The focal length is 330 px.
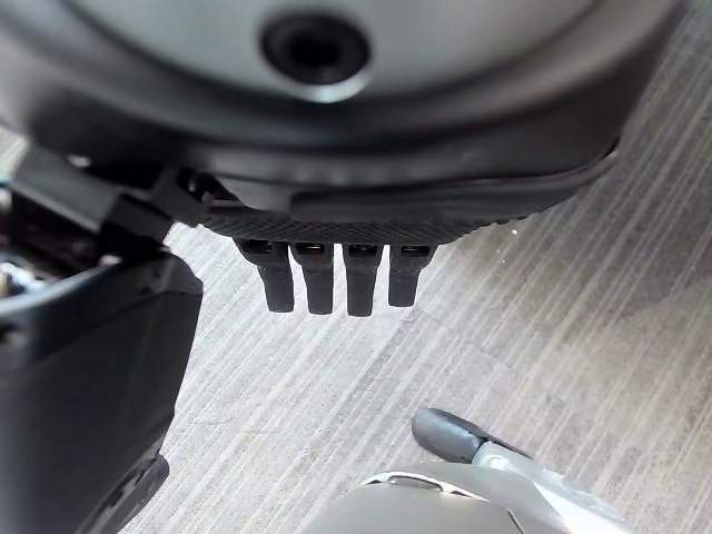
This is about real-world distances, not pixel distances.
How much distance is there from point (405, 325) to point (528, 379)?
0.736 ft

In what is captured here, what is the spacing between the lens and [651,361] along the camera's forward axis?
1.842 feet

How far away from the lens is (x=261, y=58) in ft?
0.145

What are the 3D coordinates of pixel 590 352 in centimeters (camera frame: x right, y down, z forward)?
(40.0, 12.5, 57.3)

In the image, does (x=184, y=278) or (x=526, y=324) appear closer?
(x=184, y=278)

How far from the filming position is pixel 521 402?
0.564m

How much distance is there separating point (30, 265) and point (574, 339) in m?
0.687

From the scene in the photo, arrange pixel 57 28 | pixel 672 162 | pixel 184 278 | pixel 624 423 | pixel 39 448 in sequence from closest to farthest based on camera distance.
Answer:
pixel 57 28 → pixel 39 448 → pixel 184 278 → pixel 624 423 → pixel 672 162

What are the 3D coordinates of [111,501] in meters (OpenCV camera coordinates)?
(-0.060, 0.055, 0.082)

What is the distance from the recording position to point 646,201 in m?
0.633

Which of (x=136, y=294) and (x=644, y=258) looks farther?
(x=644, y=258)

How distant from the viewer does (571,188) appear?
0.071m

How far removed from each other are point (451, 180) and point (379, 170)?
1.6cm

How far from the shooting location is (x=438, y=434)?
0.521 meters

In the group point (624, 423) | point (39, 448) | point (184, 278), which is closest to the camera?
point (39, 448)

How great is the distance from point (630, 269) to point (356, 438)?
1.878 ft

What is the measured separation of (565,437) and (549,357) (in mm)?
127

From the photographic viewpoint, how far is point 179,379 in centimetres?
9.7

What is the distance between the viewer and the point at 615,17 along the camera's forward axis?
4.5cm

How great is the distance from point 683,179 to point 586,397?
469 millimetres

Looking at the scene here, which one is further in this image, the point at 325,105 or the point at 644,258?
the point at 644,258

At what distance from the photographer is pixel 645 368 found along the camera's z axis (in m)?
0.559

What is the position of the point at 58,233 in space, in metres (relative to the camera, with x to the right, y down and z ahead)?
(-0.056, -0.009, 0.063)
